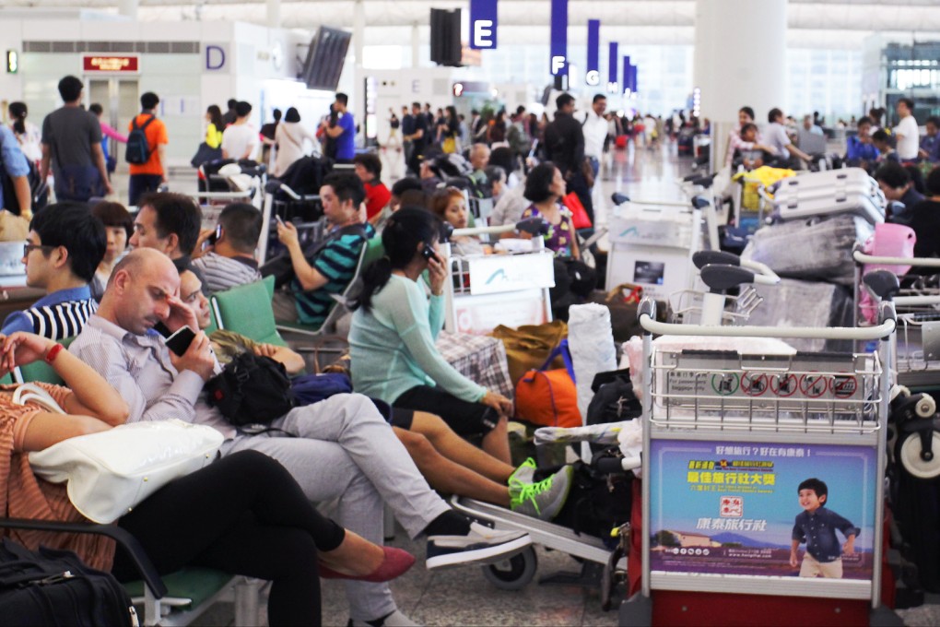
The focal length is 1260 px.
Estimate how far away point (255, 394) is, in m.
3.514
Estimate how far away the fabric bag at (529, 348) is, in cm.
525.4
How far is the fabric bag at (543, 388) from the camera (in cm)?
468.8
